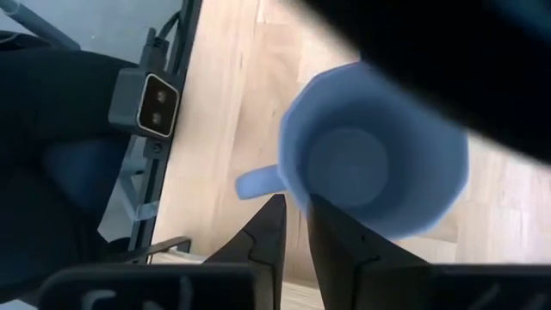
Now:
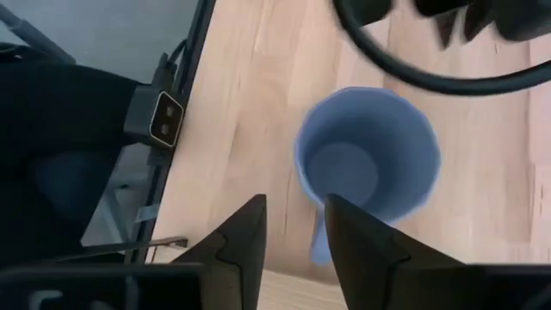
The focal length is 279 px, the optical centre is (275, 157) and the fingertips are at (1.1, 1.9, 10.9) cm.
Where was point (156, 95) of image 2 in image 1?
[142, 78]
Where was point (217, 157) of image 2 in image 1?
[220, 145]
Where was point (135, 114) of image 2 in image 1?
[120, 103]
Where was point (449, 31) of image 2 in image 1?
out of view
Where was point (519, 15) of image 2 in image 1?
out of view
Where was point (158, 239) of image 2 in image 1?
[159, 243]
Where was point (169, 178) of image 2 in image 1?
[167, 172]
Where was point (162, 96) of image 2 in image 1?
[150, 79]
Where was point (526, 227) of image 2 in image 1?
out of view
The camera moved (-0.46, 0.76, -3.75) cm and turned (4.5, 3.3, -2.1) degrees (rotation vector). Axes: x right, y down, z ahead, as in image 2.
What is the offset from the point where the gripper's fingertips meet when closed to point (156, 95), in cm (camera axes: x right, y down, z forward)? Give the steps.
In image 1: (142, 78)
Lens distortion: small
Corrected for the turn = (142, 78) rotated by (-4.5, -3.3, 2.1) degrees = (127, 94)
Parallax in x = 127 − 156 = -29 px
Pixels from centre = 127 − 275 = -148 px
Depth = (focal length × move right − pixels from centre × move ahead) / parallax = (279 × (-0.46) − (-148) × (-3.75)) / (-29) = (-128.34 − 555) / (-29) = -683.34 / (-29) = 23.6 cm
Right of the camera = (x − centre x) × depth / focal length = (156 − 275) × 23.6 / 279 = -10.1 cm
Down from the camera = (y − centre y) × depth / focal length = (95 − 157) × 23.6 / 279 = -5.2 cm
From the fingertips = (right, down, depth) − fingertips = (-10.1, -5.2, 23.6) − (1.1, 1.9, 10.9) = (-11.2, -7.1, 12.7) cm
Is that point where the fingertips would close? no
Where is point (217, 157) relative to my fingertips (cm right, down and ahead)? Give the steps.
In image 1: (220, 145)
Lens distortion: small
Corrected for the turn = (220, 145) rotated by (-4.5, -3.3, 2.1) degrees = (203, 165)
Parallax in x = 203 − 217 = -14 px
Pixels from centre = 203 − 275 = -72 px
Depth = (focal length × move right − pixels from centre × move ahead) / parallax = (279 × (-0.46) − (-72) × (-3.75)) / (-14) = (-128.34 − 270) / (-14) = -398.34 / (-14) = 28.5 cm
Right of the camera = (x − centre x) × depth / focal length = (217 − 275) × 28.5 / 279 = -5.9 cm
Down from the camera = (y − centre y) × depth / focal length = (157 − 157) × 28.5 / 279 = 0.0 cm
From the fingertips = (right, down, depth) − fingertips = (-5.9, 0.0, 28.5) − (1.1, 1.9, 10.9) = (-7.0, -1.9, 17.6) cm
Is that point where the fingertips would close? no
